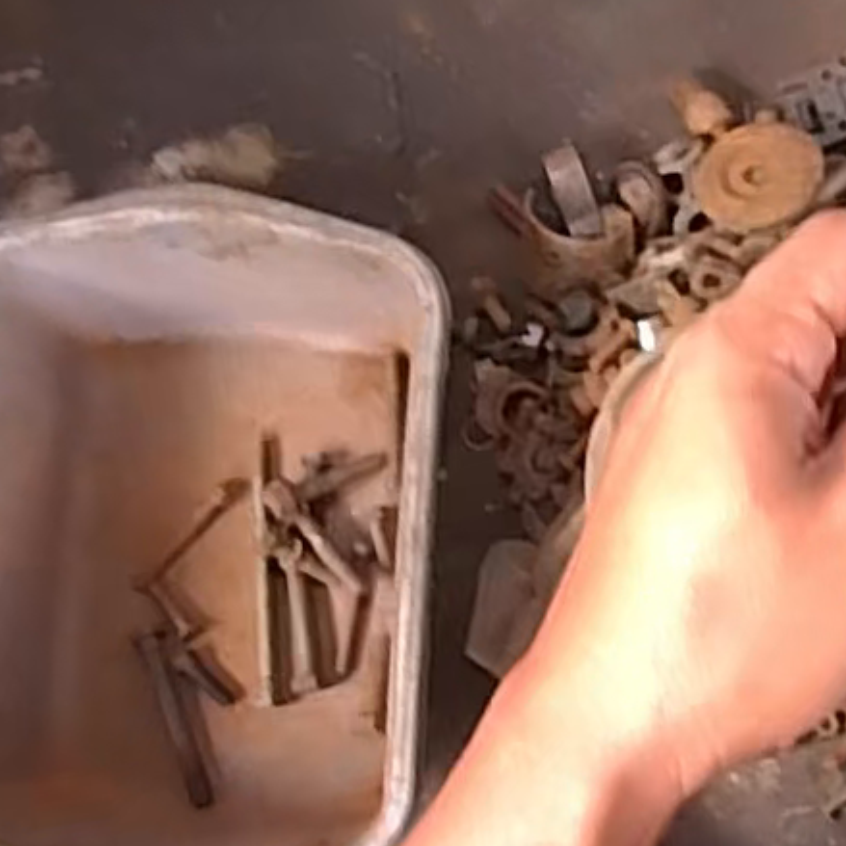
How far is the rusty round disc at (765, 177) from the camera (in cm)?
70.2
